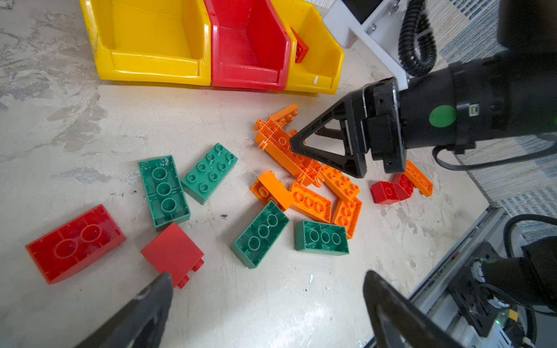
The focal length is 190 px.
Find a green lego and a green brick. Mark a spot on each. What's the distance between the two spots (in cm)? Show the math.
Green lego: at (202, 180), depth ≈ 21.1 cm
Green brick: at (250, 247), depth ≈ 19.6 cm
Difference in the image plane ≈ 8.2 cm
Depth difference = 21.1 - 19.6 = 1.5 cm
Straight-line distance = √(difference in the image plane² + depth difference²) = √(8.2² + 1.5²) = 8.3 cm
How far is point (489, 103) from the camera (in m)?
0.127
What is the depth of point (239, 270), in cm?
20.4
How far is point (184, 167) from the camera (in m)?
0.229
